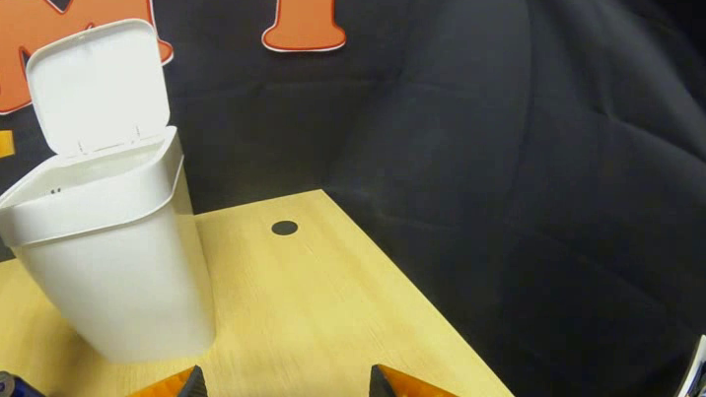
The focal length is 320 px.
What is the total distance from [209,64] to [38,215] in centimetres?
40.4

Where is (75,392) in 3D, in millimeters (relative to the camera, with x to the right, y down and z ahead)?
(-346, 279, 211)

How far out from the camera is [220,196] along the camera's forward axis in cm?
64.0

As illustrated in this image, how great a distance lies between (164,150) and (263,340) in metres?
0.294

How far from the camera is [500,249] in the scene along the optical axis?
71.5 cm

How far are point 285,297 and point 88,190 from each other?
0.333m

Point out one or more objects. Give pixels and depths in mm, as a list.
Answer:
- white desktop bin (113,271): 227 mm
- wooden table (291,320): 401 mm

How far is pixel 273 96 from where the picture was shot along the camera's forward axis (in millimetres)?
554

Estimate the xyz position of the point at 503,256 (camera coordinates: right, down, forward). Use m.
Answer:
(0.379, 0.145, 0.713)

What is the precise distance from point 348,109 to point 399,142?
0.137 meters

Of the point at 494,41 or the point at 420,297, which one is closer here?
the point at 420,297

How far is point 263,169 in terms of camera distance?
25.35 inches

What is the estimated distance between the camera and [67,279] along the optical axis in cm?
20.5

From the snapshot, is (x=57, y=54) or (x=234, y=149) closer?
(x=57, y=54)

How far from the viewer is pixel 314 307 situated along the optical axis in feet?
1.402

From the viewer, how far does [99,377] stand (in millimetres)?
249

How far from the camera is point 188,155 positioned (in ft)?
1.805

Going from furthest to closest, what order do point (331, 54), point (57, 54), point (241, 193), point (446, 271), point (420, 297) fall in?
1. point (446, 271)
2. point (241, 193)
3. point (331, 54)
4. point (420, 297)
5. point (57, 54)
